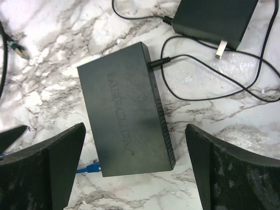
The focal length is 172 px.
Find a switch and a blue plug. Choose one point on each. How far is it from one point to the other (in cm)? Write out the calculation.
Switch: at (127, 113), depth ~ 21.7 cm
Blue plug: at (90, 167), depth ~ 25.4 cm
Gap in the image plane ~ 10.1 cm
Depth gap = 25.4 - 21.7 = 3.7 cm
Total distance = sqrt(gap in the image plane**2 + depth gap**2) = sqrt(10.1**2 + 3.7**2) = 10.8 cm
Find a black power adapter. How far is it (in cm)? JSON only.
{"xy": [214, 18], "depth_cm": 17.1}
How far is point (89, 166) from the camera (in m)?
0.26
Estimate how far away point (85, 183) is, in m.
0.28
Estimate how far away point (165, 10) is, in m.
0.22
